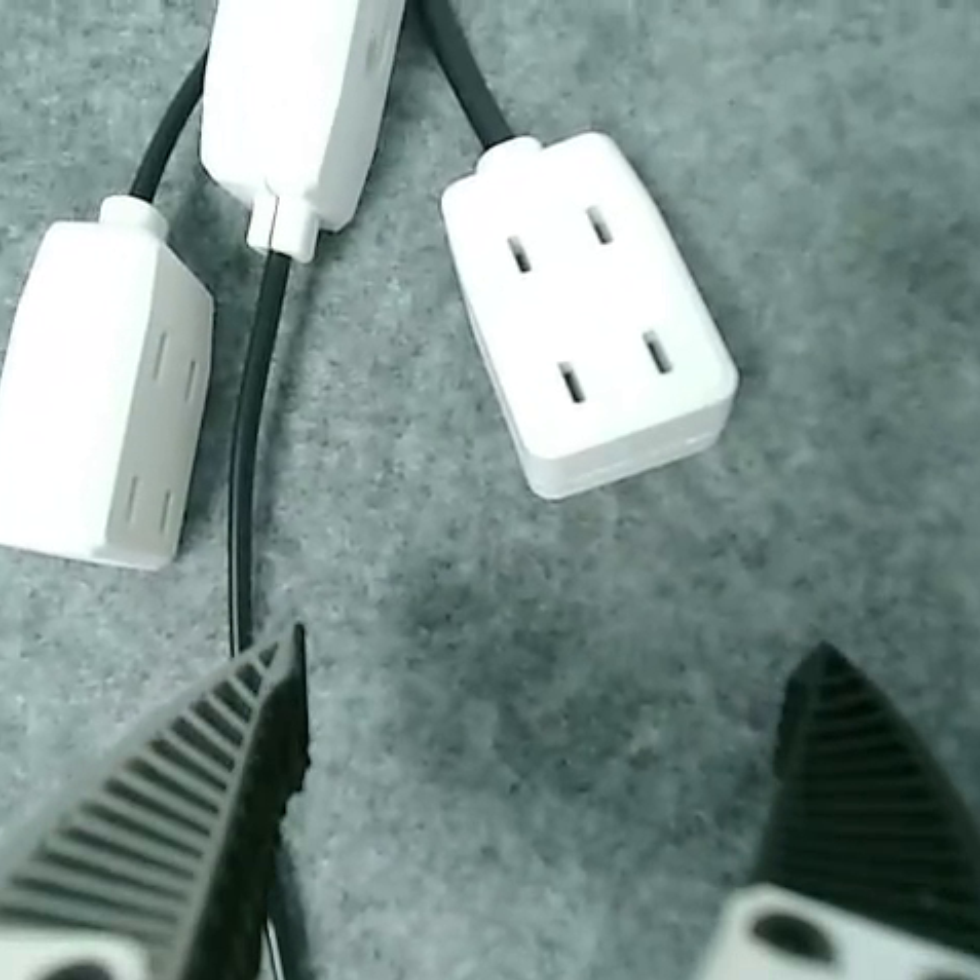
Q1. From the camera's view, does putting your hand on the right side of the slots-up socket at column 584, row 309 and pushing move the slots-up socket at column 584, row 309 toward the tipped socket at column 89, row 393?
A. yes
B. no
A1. A.

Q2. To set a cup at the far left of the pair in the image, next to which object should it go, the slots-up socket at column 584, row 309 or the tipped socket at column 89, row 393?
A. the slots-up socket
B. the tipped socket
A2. B.

